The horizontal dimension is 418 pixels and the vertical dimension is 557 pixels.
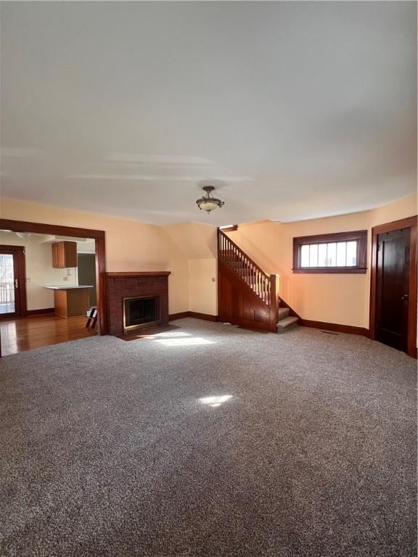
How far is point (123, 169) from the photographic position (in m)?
2.80

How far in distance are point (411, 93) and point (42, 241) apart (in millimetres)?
9053

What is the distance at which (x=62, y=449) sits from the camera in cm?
196

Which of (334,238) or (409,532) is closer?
(409,532)

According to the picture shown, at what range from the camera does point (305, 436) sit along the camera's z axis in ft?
6.84

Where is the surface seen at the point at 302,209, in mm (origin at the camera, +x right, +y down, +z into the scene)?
(1813, -1347, 4668)

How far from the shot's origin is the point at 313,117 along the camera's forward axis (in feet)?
6.08

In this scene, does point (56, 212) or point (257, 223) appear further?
point (257, 223)

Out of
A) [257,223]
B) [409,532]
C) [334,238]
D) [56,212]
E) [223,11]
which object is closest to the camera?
[223,11]

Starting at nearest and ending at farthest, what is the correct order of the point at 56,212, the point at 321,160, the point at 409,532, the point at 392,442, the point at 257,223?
the point at 409,532
the point at 392,442
the point at 321,160
the point at 56,212
the point at 257,223

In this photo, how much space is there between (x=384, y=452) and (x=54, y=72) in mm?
3508

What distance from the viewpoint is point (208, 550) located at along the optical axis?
1.25 metres

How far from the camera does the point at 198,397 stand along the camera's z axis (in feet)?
8.96

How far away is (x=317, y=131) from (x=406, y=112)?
61 centimetres

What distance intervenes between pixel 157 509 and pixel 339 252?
5537mm

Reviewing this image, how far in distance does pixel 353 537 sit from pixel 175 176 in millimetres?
3367

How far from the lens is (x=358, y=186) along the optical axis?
3.39m

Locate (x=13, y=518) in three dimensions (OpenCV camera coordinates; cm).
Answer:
(-115, 141, 141)

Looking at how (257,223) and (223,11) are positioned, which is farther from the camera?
(257,223)

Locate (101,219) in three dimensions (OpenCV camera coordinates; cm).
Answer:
(-233, -129, 522)

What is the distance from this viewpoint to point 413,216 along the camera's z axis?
379 centimetres

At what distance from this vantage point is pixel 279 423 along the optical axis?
2.26m

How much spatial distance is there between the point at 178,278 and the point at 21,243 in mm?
5103
